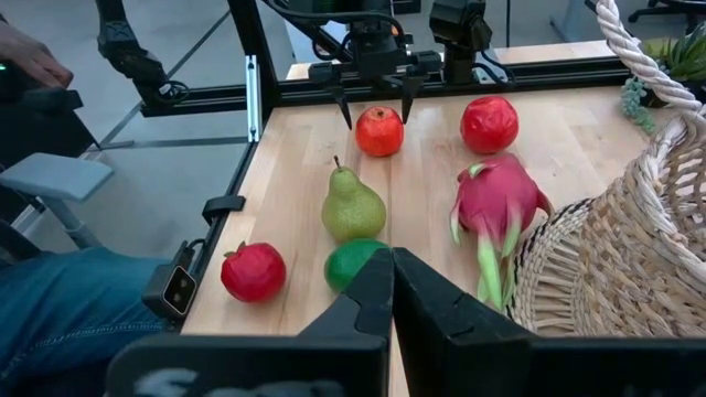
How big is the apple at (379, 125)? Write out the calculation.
Actual span: about 7.3 cm
Endpoints: (379, 106), (379, 156)
Apparent span = 156 - 106 = 50 px
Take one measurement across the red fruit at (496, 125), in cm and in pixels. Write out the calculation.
Actual span: about 7.7 cm
Endpoints: (460, 125), (517, 125)
Apparent span = 517 - 460 = 57 px
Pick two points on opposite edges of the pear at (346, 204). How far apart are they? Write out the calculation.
Actual span: about 6.8 cm
Endpoints: (325, 227), (365, 185)
Apparent span = sqrt((365 - 325)^2 + (227 - 185)^2) = 58 px
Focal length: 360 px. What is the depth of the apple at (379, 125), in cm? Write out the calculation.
Depth = focal length * actual span / apparent span = 360 * 7.3 / 50 = 52.6 cm
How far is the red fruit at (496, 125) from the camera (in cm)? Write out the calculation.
Depth = focal length * actual span / apparent span = 360 * 7.7 / 57 = 48.6 cm
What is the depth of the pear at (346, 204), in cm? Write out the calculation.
Depth = focal length * actual span / apparent span = 360 * 6.8 / 58 = 42.2 cm
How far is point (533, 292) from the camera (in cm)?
36.8
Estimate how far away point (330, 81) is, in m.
0.475
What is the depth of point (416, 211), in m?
0.468
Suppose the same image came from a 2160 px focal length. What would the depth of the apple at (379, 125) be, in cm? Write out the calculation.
Depth = focal length * actual span / apparent span = 2160 * 7.3 / 50 = 315.4 cm
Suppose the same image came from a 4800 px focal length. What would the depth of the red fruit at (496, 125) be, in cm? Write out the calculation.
Depth = focal length * actual span / apparent span = 4800 * 7.7 / 57 = 648.4 cm
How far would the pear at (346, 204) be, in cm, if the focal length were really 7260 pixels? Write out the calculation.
Depth = focal length * actual span / apparent span = 7260 * 6.8 / 58 = 851.2 cm
